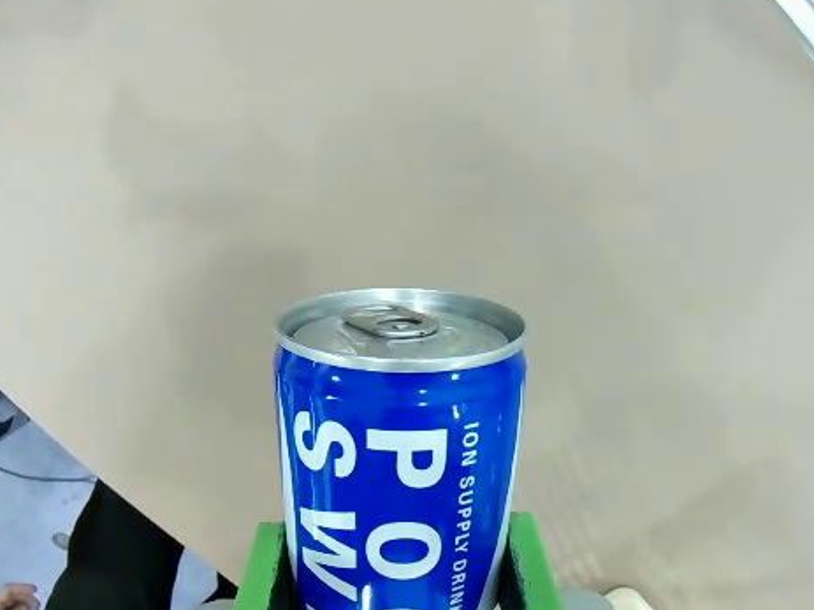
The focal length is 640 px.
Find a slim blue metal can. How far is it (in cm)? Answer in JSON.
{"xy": [396, 380], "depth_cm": 10.6}
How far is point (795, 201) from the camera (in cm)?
33.7
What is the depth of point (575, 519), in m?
0.459
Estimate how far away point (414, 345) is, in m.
0.114
